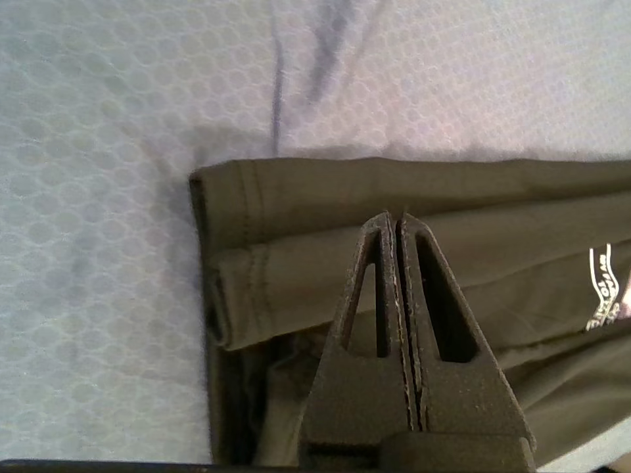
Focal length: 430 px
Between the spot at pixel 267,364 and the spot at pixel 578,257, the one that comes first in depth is the spot at pixel 267,364.
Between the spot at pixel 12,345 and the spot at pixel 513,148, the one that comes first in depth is the spot at pixel 12,345.
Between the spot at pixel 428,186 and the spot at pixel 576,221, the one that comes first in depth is the spot at pixel 428,186.
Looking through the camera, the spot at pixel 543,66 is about 27.1cm away.
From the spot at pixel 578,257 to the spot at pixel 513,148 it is 10.5cm.
